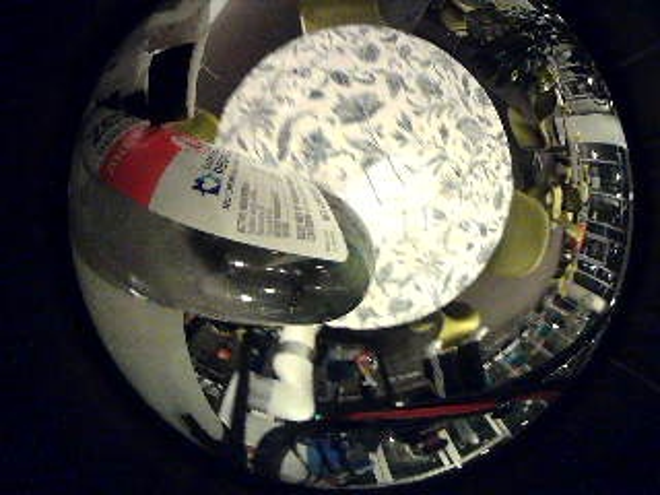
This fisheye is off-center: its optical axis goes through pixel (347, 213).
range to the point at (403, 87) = 322 millimeters
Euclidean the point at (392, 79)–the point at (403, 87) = 34 millimeters
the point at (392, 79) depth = 315 millimeters
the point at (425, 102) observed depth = 338 millimeters
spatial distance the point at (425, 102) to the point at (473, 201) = 316 millimeters
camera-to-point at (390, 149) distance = 341 millimeters
